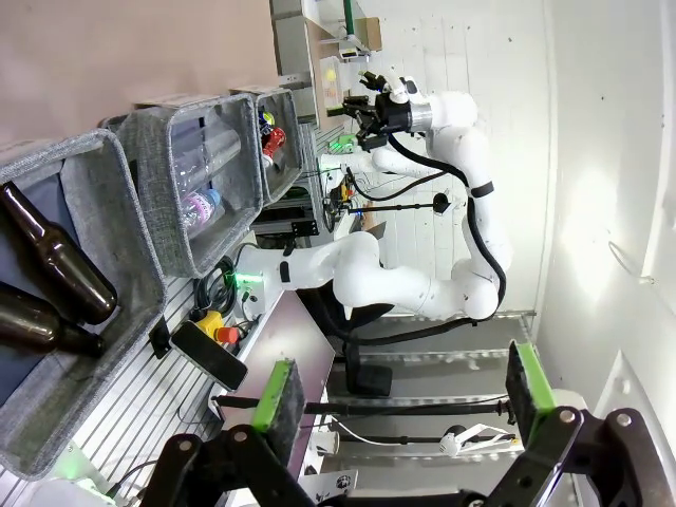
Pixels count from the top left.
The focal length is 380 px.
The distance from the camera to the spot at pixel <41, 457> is 8.6 in.
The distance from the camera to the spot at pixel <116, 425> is 21.9 in.
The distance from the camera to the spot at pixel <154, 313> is 16.4 in.
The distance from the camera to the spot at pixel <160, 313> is 16.5 in.
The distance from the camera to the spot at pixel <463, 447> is 54.9 in.
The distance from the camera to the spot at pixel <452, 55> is 120.0 in.
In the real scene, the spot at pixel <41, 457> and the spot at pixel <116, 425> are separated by 15.3 in, point to point.
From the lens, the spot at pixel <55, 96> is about 12.6 in away.
